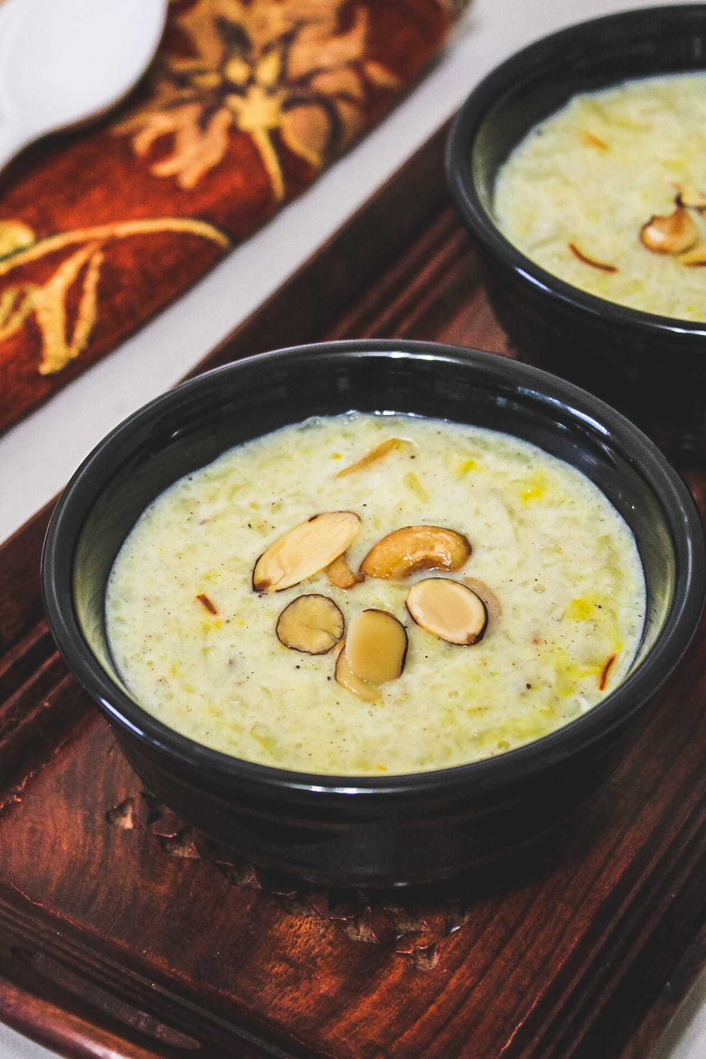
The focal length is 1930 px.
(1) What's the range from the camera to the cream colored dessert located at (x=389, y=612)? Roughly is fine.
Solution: Approximately 0.35 meters
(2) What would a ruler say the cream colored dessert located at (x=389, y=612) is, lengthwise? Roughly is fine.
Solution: Approximately 0.10 meters
